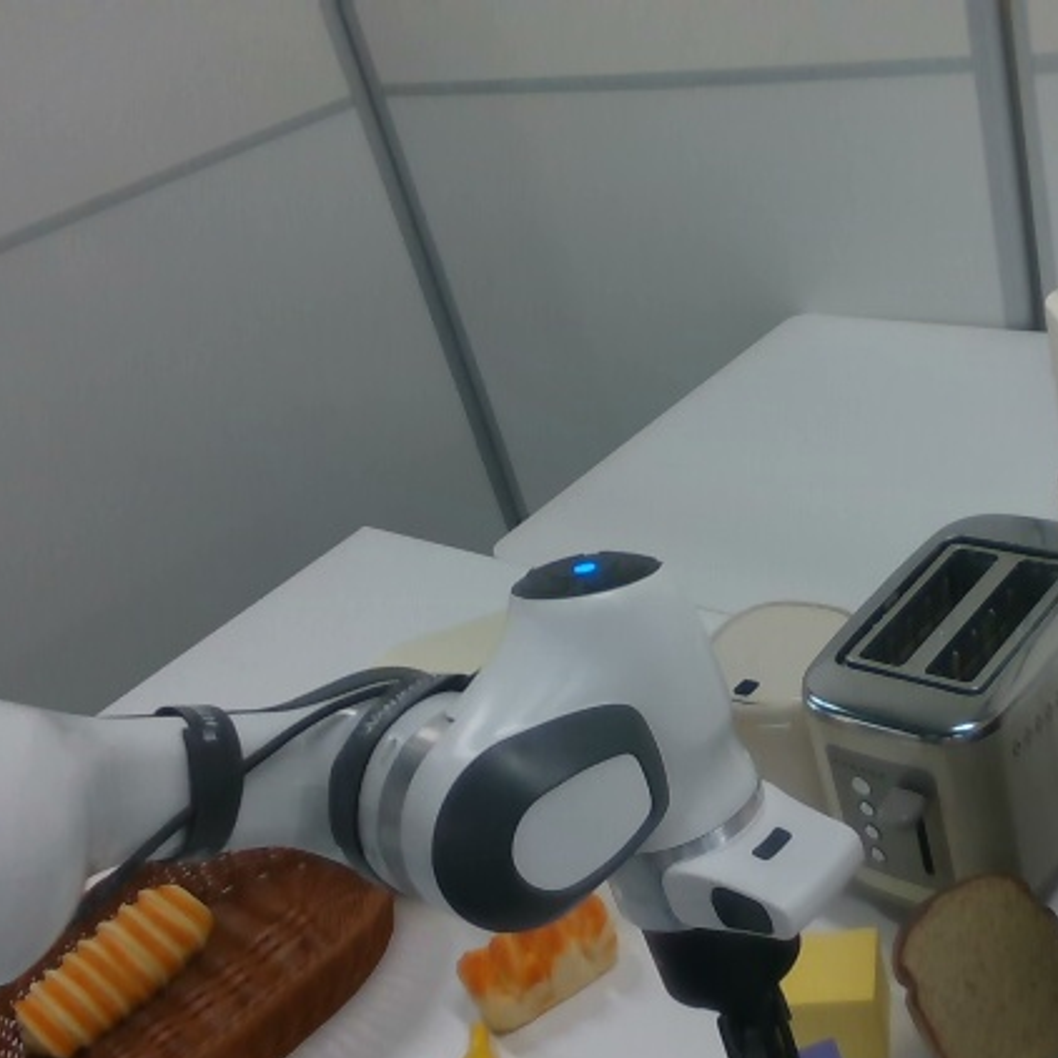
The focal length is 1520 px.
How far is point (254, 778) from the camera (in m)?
0.67
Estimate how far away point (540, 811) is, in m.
0.62
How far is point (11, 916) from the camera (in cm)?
49.1
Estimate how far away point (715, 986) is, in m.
0.74
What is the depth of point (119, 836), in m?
0.62
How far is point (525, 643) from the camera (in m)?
0.66
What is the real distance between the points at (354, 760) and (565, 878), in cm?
11.3
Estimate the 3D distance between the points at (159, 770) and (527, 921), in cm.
16.6
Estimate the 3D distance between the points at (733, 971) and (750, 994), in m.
0.02
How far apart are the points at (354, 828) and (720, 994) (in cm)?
19.9
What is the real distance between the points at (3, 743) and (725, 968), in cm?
35.8
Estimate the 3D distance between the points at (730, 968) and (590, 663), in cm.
18.3
